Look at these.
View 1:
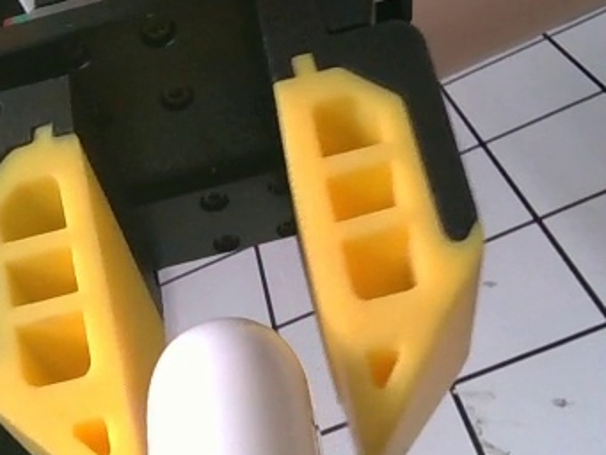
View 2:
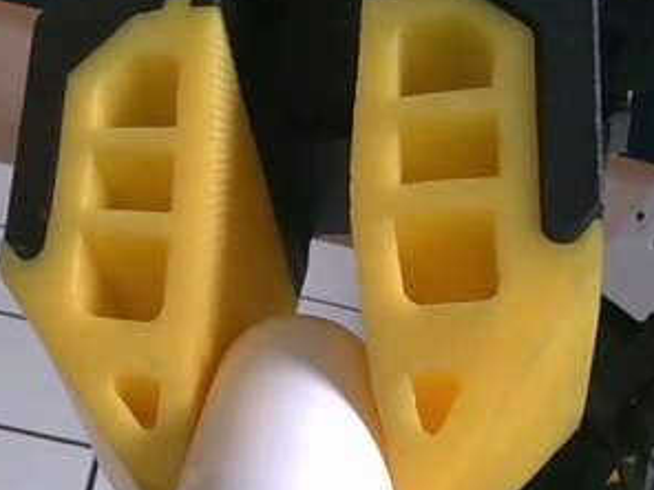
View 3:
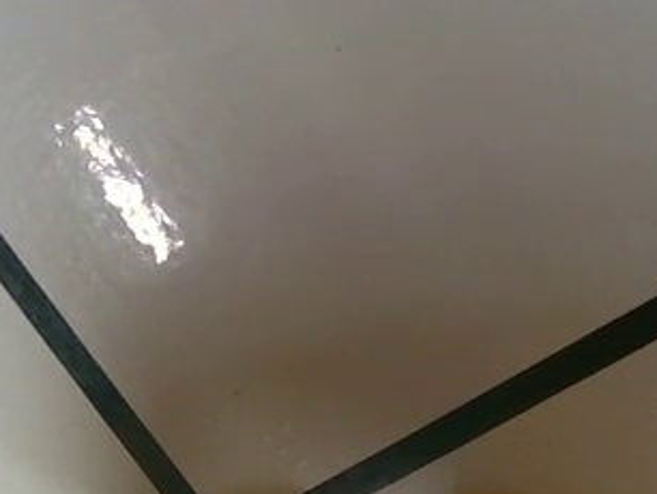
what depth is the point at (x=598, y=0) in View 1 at The depth is 0.657 m.
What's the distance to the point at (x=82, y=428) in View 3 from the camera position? The camera is 0.099 m from the point at (x=82, y=428) in View 3.
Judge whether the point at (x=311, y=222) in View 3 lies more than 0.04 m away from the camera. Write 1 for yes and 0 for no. 1
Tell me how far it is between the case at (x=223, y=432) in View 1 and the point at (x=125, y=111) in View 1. Roughly 0.077 m in a straight line.
